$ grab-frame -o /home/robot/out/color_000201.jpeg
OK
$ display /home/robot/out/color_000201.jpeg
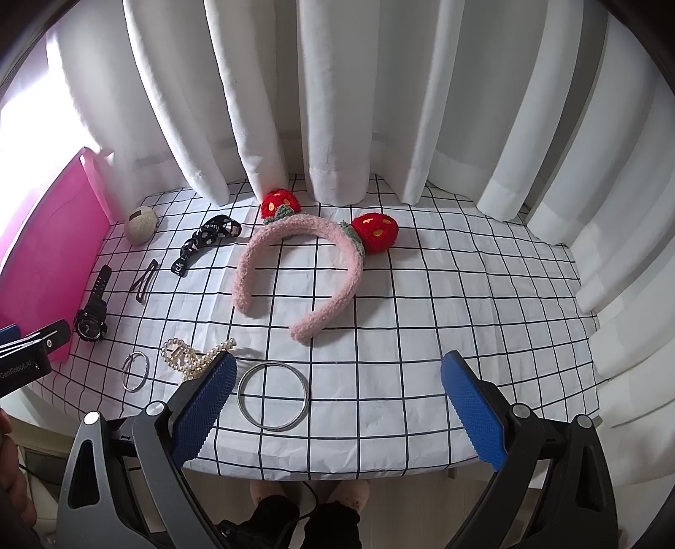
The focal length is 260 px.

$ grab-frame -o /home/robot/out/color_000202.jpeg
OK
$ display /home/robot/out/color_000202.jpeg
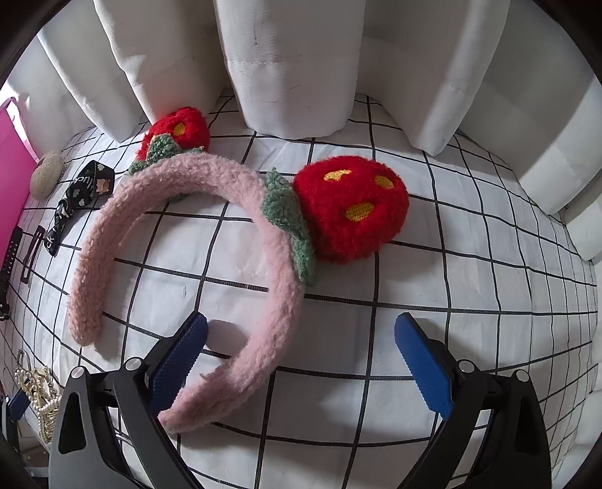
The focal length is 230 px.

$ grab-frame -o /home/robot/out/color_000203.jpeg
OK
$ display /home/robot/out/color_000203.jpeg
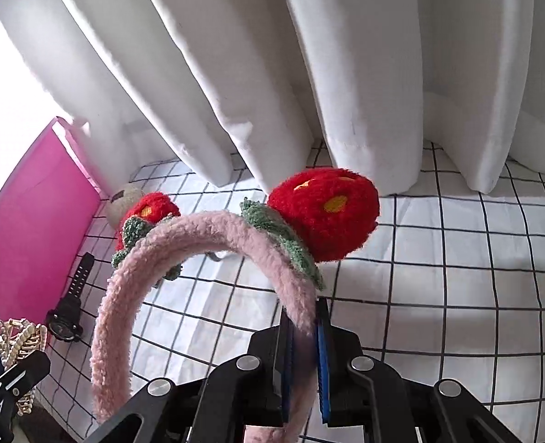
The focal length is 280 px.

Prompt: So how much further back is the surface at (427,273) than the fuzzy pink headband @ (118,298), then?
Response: ~8.5 centimetres.

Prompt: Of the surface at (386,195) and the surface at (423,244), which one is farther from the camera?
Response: The surface at (386,195).

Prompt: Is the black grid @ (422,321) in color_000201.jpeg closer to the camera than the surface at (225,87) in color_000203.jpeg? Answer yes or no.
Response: No.

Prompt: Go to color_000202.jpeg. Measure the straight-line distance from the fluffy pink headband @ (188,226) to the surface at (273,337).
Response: ~9.3 centimetres.

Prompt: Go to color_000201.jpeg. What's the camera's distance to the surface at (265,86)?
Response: ~24.5 centimetres.

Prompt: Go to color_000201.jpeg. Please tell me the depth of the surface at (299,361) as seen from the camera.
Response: ~25.9 centimetres.

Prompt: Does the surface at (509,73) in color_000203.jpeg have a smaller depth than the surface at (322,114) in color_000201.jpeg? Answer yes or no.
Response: Yes.

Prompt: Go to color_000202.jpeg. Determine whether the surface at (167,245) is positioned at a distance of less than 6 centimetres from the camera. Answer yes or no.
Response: No.

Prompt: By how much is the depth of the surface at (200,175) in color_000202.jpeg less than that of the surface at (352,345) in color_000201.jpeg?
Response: 15.3 centimetres.

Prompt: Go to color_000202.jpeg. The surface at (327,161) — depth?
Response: ~11.1 centimetres.

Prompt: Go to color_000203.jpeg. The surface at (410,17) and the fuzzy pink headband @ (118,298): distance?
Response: ~25.1 centimetres.

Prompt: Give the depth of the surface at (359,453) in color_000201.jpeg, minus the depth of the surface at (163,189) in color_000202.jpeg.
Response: 8.5 centimetres.

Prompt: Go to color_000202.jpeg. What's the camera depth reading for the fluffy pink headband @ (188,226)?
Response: ~13.3 centimetres.

